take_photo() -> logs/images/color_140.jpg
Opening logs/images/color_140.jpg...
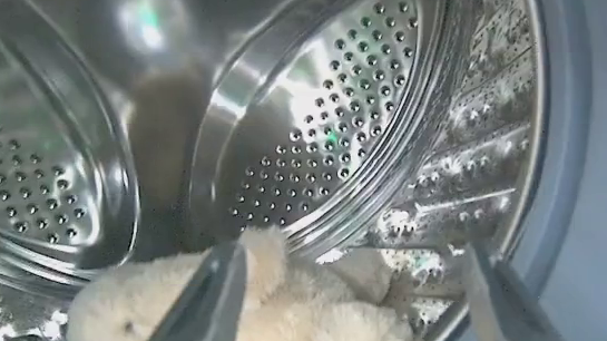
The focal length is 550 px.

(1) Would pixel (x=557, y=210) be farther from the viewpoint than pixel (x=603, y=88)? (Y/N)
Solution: Y
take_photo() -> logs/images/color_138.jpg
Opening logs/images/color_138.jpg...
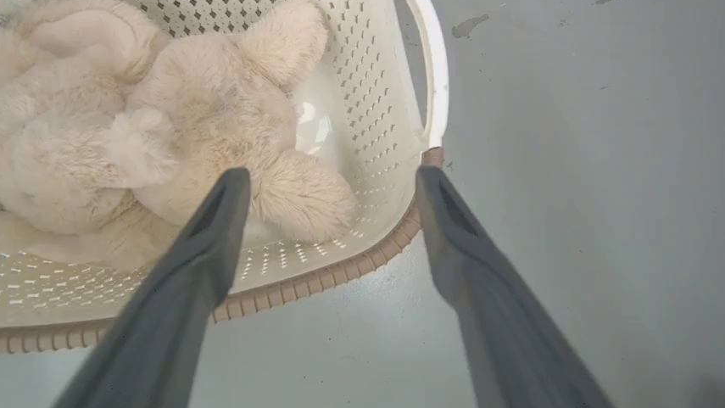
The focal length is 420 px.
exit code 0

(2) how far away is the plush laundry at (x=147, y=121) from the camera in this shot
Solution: It's roughly 20.6 cm from the lens.
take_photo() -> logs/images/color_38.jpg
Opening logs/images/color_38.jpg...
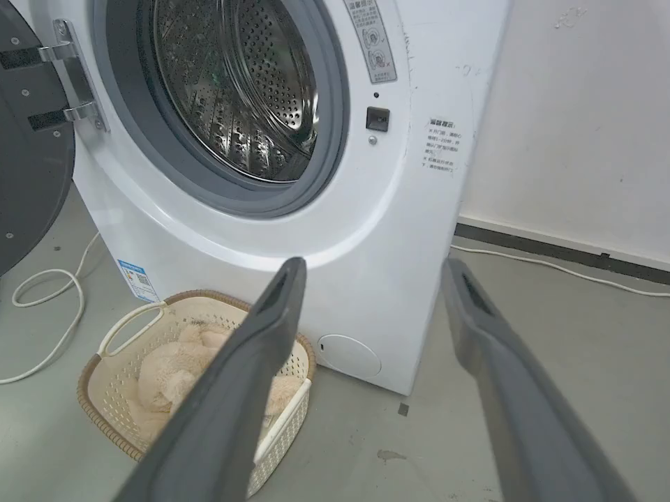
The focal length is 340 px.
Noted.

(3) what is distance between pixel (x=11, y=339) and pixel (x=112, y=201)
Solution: 43.3 cm or so.
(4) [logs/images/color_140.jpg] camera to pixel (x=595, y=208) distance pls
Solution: Depth: 18.3 cm.
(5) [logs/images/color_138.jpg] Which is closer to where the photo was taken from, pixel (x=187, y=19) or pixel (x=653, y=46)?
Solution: The closer one is pixel (x=187, y=19).
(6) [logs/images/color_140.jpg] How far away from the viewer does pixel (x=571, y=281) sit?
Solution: Maybe 19.7 cm.
